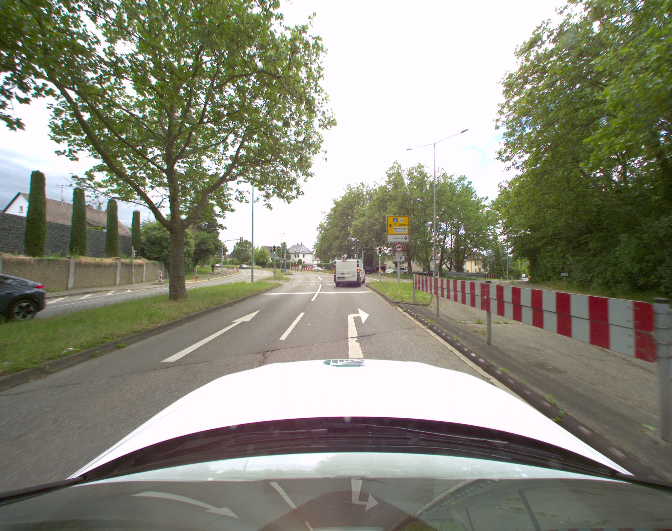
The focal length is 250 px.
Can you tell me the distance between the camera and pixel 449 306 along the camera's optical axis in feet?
31.6

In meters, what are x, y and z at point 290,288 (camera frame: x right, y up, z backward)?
(-3.66, -1.73, -18.35)

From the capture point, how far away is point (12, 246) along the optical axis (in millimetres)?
16793

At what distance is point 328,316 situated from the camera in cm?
761

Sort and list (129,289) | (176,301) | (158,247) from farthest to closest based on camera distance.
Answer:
(158,247)
(129,289)
(176,301)

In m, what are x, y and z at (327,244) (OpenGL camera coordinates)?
(-3.04, 4.57, -58.39)

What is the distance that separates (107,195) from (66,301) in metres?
4.16

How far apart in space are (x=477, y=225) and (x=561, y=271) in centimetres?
1704

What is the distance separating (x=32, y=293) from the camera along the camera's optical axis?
812cm

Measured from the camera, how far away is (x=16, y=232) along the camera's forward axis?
17048 millimetres

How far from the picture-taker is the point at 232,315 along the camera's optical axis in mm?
8167

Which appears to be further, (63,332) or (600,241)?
(600,241)

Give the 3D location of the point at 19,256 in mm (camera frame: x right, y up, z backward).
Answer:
(-18694, 409, -14610)

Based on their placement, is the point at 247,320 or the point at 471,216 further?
the point at 471,216

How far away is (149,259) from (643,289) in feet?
139

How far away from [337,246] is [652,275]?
42651 millimetres

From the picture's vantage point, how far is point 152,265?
90.2 ft

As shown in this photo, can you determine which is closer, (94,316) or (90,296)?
(94,316)

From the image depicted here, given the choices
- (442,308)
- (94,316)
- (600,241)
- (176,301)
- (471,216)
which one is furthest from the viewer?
(471,216)

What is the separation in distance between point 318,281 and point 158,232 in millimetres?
20157

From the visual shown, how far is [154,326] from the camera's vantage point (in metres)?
6.30

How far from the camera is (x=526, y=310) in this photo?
3.59m

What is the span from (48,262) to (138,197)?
14.0 m
